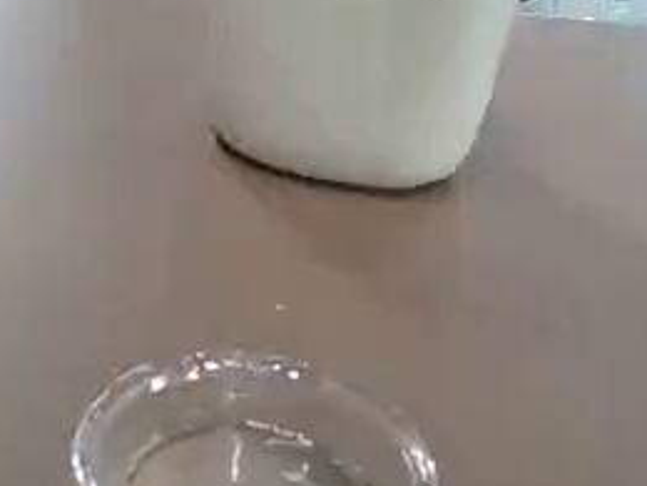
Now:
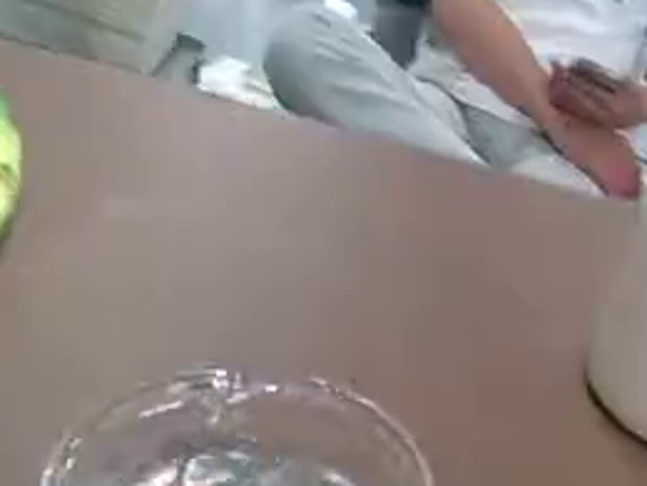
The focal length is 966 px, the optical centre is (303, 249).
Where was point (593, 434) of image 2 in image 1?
[223, 178]
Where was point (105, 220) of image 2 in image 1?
out of view
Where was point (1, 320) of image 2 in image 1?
out of view
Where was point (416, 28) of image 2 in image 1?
out of view
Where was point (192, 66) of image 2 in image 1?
out of view
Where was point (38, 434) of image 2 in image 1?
out of view
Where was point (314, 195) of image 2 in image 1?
out of view
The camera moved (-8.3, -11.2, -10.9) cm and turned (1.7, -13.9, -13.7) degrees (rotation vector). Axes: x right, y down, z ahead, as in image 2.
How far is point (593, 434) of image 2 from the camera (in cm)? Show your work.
Same point in image 1: (223, 178)
Lens distortion: small
With the camera's turn undone = (223, 178) rotated by (-1.7, 13.9, 13.7) degrees = (473, 217)
Shift in y = 217 - 434 = -217 px
Pixels from centre = 217 - 249 = -32 px
Depth = (focal length × move down - pixels from centre × move ahead) / shift = (966 × (-11.2) - (-32) × (-10.9)) / (-217) = (-10819.2 - 348.8) / (-217) = -11168 / (-217) = 51.5 cm
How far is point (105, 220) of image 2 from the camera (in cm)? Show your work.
Same point in image 1: out of view, so can't triangulate
Estimated depth ≈ 57.6 cm
